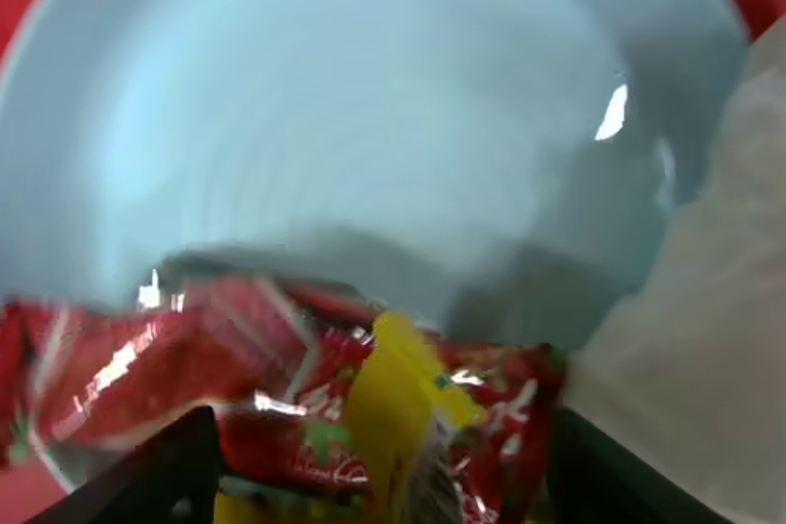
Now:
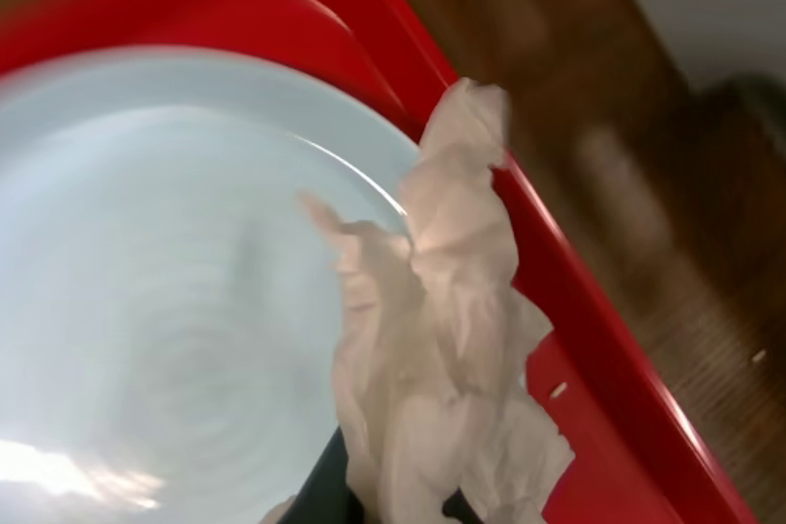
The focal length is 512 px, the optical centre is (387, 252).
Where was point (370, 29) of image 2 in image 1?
out of view
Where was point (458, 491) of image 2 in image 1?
on the gripper
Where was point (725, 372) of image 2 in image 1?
out of view
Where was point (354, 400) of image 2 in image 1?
moved
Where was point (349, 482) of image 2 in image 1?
on the gripper
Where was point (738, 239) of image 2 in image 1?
out of view
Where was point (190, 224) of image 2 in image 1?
[432, 54]
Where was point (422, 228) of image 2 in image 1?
moved
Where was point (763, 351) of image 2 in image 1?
out of view
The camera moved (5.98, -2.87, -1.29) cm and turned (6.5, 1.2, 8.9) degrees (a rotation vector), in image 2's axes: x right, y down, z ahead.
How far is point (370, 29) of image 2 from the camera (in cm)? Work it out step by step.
Match in image 1: out of view, so can't triangulate
Depth ≈ 15.9 cm
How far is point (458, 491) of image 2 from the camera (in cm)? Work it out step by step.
Match in image 1: it moves with the camera, so can't triangulate
Depth ≈ 6.4 cm
